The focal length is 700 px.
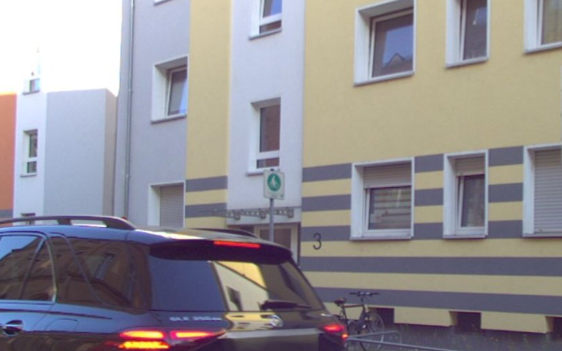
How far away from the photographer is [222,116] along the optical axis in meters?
15.1

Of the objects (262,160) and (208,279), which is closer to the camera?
(208,279)

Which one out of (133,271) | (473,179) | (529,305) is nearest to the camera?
(133,271)

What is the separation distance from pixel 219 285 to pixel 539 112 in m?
8.10

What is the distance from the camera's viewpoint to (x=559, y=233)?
10.3 meters

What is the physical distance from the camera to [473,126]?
11166 millimetres

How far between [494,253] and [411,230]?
1886mm

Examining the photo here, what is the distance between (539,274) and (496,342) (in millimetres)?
1289

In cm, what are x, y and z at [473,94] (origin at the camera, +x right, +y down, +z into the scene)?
(310, -126, 1129)

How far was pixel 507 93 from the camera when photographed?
35.7ft

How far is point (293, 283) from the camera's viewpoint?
14.1 ft

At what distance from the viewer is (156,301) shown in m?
3.56

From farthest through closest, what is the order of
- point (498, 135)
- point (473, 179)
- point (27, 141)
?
point (27, 141) → point (473, 179) → point (498, 135)

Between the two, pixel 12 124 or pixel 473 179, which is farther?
pixel 12 124

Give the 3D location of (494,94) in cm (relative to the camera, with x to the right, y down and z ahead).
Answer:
(337, -123, 1101)

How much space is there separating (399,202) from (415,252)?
4.02 ft

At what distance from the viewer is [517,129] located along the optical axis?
35.1ft

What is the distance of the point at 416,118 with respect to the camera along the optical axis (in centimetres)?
1190

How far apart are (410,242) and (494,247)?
4.88ft

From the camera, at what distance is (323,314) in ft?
13.9

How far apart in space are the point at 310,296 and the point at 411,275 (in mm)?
7506

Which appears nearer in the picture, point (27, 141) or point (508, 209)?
point (508, 209)

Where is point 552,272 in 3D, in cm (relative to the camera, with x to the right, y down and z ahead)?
(400, 137, 1003)
